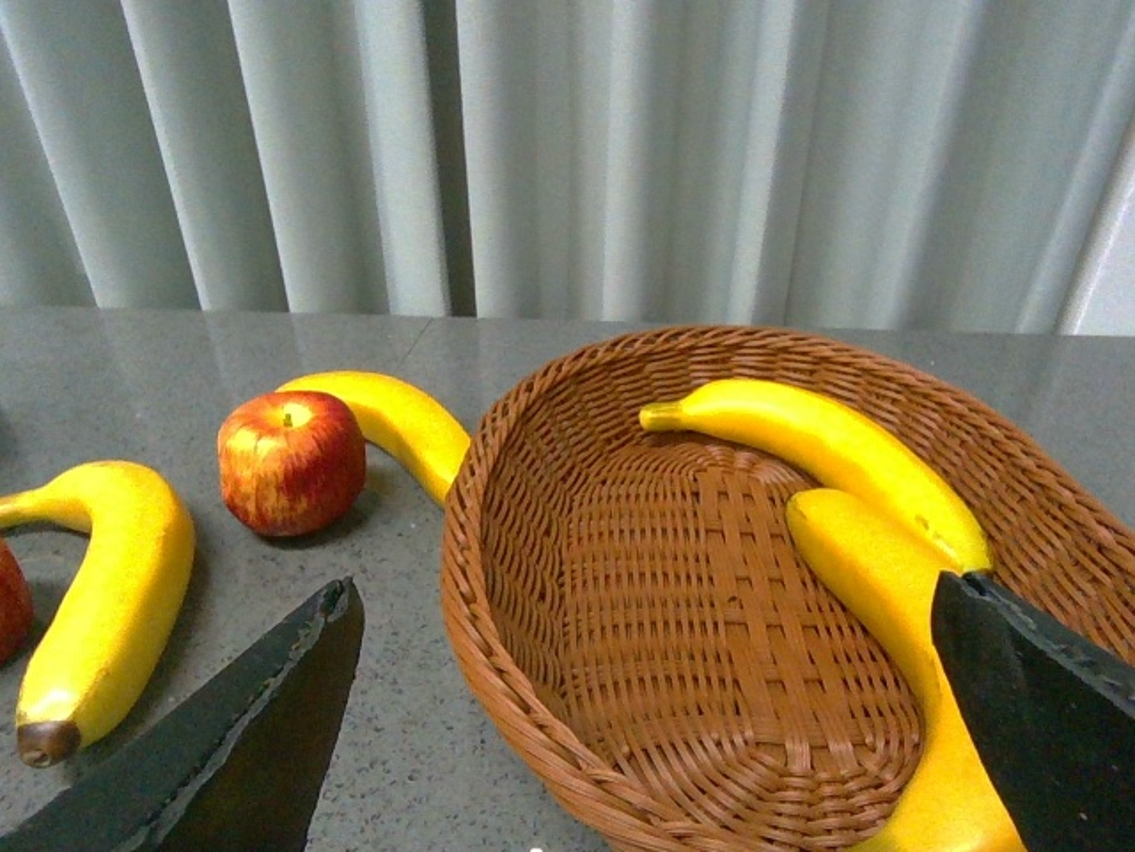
Would turning the camera right reduce the error in centring the red apple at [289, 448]?
No.
If you cut the picture in two and binned the half without the red apple, which half, right or left, did you bin?
Right.
